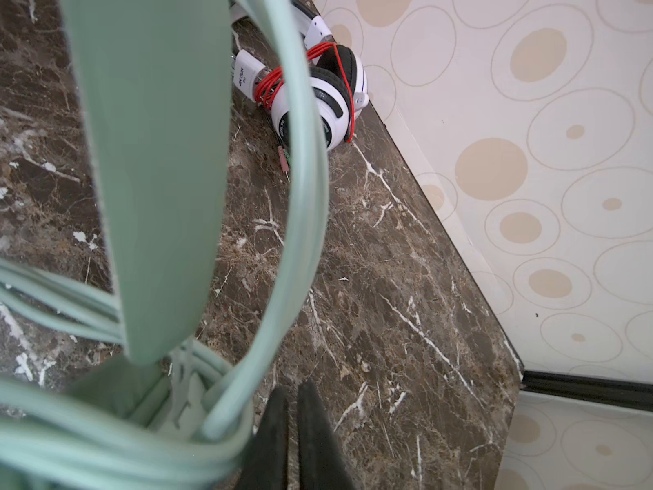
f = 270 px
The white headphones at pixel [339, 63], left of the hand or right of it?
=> The white headphones at pixel [339, 63] lies to the gripper's right.
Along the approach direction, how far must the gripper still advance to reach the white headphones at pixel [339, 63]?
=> For the fingertips to be even with the white headphones at pixel [339, 63], the arm must advance 330 mm.
